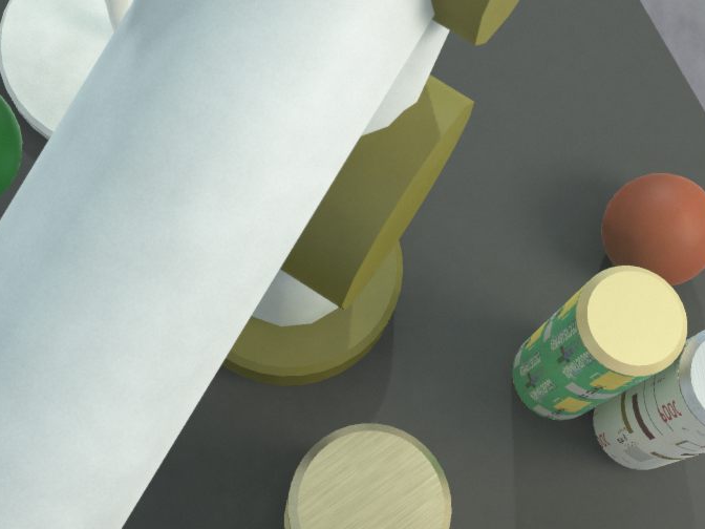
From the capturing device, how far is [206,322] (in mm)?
270

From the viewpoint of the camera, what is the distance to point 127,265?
255 millimetres

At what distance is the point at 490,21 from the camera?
29.1cm

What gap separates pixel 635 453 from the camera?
1.754 feet

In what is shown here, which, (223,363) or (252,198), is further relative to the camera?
(223,363)

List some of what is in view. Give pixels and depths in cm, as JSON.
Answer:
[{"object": "can", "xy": [697, 401], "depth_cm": 44.6}]

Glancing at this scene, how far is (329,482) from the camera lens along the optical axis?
1.460 feet

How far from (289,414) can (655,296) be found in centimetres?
21.6

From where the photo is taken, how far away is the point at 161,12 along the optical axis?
0.858 feet

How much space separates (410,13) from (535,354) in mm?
291

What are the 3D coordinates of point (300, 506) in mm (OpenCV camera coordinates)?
(-23, 107, 441)

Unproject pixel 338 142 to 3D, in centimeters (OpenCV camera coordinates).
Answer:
(-0.4, -3.4, 27.7)

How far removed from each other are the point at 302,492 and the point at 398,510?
1.71 inches

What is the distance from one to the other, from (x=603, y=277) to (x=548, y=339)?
56 millimetres

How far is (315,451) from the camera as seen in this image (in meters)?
0.45

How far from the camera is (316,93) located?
0.26 m

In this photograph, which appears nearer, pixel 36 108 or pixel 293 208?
pixel 293 208
